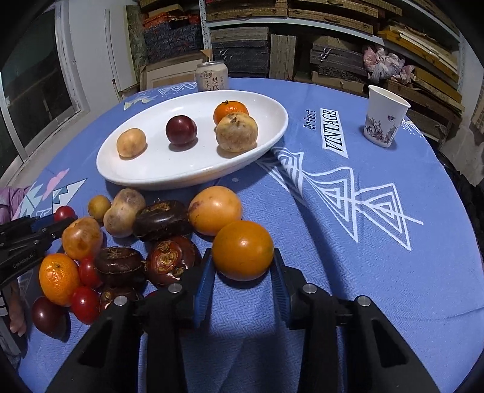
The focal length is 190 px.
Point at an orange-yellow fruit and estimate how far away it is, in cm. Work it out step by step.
Position in the image: (217, 206)
Endpoints: (191, 223), (236, 195)
Size in the image = √((236 − 191)² + (223 − 195)²) = 53 px
Physical size ≈ 3.8 cm
Depth = focal length × physical size / size in the image = 190 × 3.8 / 53 = 13.6 cm
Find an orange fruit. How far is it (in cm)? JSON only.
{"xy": [242, 247], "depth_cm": 9.9}
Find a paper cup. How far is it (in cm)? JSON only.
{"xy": [387, 108], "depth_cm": 17.0}
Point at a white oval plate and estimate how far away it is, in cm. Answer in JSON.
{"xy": [160, 168], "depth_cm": 19.0}
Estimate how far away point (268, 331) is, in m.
0.094
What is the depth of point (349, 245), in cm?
11.1
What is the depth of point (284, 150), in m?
0.195
